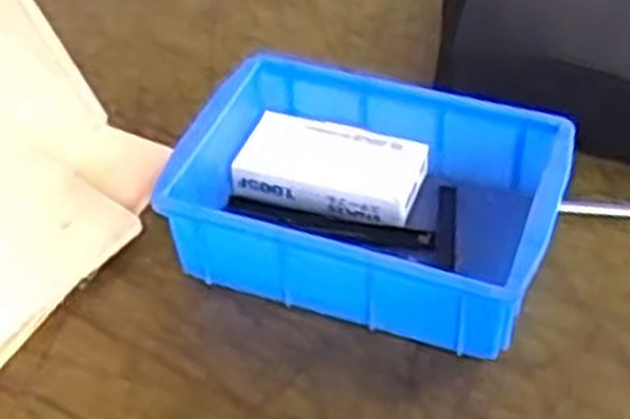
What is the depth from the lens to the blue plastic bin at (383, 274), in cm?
55.1
